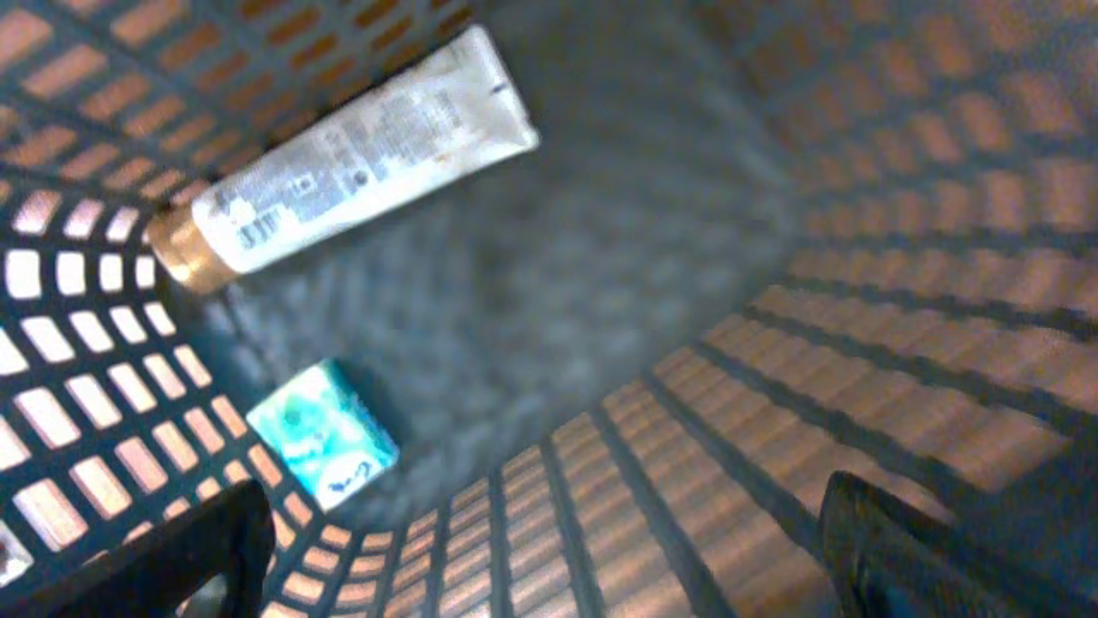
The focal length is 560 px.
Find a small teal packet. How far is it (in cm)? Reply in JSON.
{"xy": [314, 423], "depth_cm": 31.8}
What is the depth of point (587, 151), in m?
0.347
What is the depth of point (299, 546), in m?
0.316
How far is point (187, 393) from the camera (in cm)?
30.6
